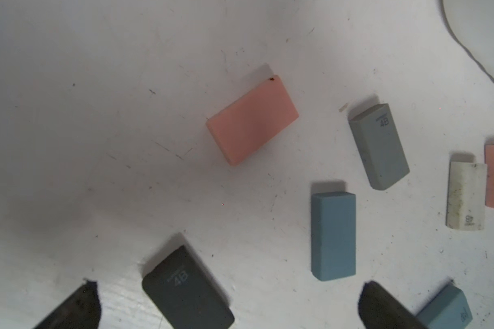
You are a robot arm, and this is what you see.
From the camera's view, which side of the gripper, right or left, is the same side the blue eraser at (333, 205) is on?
right
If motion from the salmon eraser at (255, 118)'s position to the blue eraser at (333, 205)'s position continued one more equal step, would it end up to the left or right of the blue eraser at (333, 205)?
right
